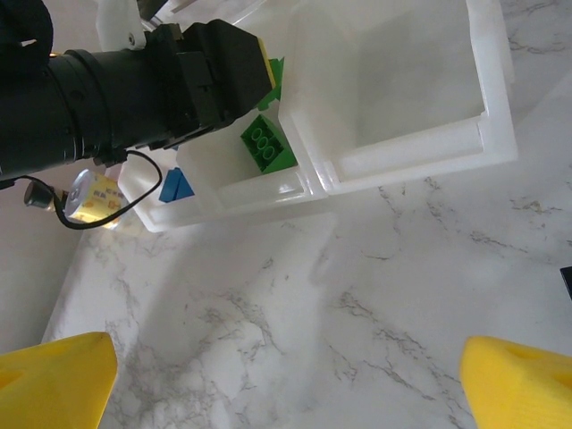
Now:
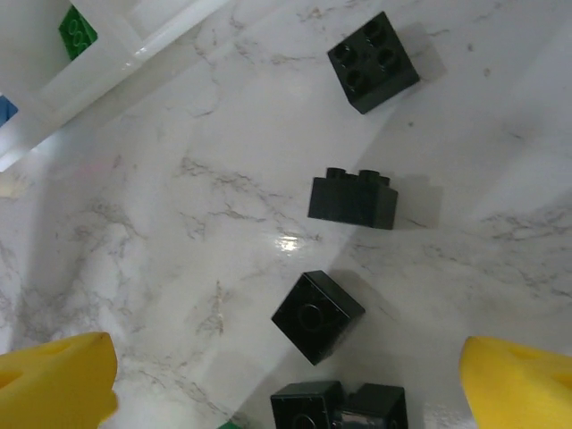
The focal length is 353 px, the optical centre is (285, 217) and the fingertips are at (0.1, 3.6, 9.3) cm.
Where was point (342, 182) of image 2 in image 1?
out of view
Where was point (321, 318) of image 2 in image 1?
out of view
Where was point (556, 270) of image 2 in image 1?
out of view
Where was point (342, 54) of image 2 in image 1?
out of view
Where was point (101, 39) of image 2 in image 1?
[299, 167]
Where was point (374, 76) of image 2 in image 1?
out of view
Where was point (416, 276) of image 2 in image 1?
out of view
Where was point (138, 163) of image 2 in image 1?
[291, 275]
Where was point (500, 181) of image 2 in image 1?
out of view
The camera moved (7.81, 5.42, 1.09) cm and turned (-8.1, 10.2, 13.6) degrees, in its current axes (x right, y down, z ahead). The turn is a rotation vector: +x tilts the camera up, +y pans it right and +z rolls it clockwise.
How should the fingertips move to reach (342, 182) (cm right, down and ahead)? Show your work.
In image 1: out of view, so can't triangulate
Depth ≈ 15.2 cm
Right of the camera = (x − centre x) × depth ÷ focal length = (342 − 285) × 15.2 ÷ 353 = 2.5 cm
Down from the camera = (y − centre y) × depth ÷ focal length = (182 − 217) × 15.2 ÷ 353 = -1.5 cm
From the fingertips = (right, down, depth) − fingertips = (2.5, -1.5, 15.2) − (0.1, 3.6, 9.3) = (2.4, -5.1, 5.9) cm
Between the fingers? no
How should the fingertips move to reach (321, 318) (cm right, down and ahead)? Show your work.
In image 1: out of view, so can't triangulate
Depth ≈ 16.5 cm
Right of the camera = (x − centre x) × depth ÷ focal length = (321 − 285) × 16.5 ÷ 353 = 1.7 cm
Down from the camera = (y − centre y) × depth ÷ focal length = (318 − 217) × 16.5 ÷ 353 = 4.7 cm
From the fingertips = (right, down, depth) − fingertips = (1.7, 4.7, 16.5) − (0.1, 3.6, 9.3) = (1.6, 1.1, 7.2) cm
Between the fingers? no
